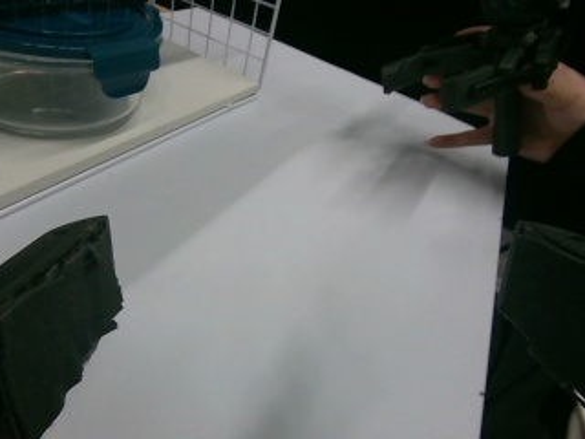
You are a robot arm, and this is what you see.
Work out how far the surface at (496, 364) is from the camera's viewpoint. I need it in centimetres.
24.9
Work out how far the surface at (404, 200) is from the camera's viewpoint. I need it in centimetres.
34.7
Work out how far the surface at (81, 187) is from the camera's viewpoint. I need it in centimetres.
24.8
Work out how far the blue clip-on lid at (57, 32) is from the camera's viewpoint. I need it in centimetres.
21.8
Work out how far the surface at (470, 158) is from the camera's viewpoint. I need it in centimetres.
45.4
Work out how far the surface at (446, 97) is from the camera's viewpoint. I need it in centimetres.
29.3
